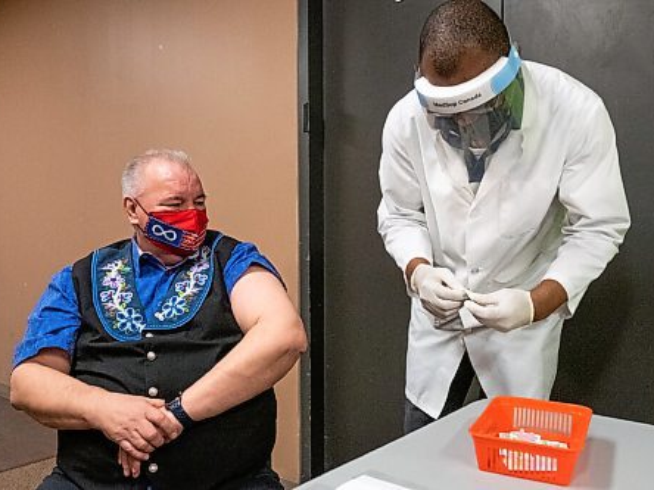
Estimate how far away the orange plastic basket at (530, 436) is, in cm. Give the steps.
Edges: (470, 427), (584, 447)
Physical size ≈ 16.2 cm
Apparent size = √((584 − 470)² + (447 − 427)²) = 116 px
Focal length ≈ 790 px
Distance = focal length × physical size ÷ apparent size = 790 × 16.2 ÷ 116 = 110.3 cm
